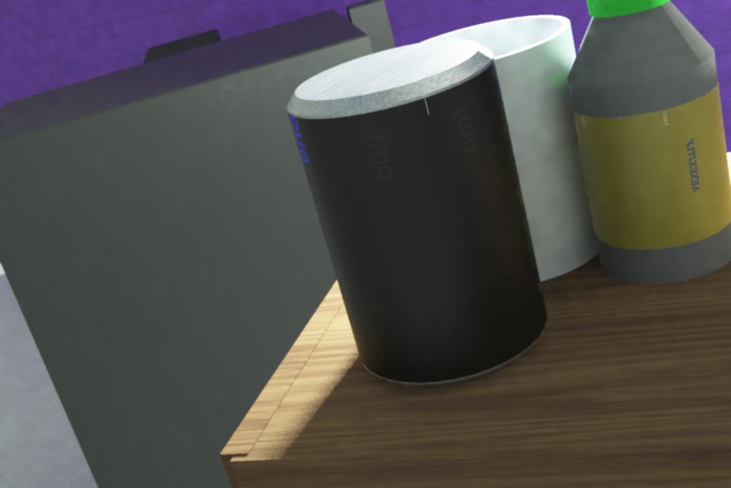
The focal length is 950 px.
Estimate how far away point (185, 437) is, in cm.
199.1
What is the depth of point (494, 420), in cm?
31.5
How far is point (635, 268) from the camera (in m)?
0.374
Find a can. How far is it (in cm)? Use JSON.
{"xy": [422, 211], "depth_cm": 31.2}
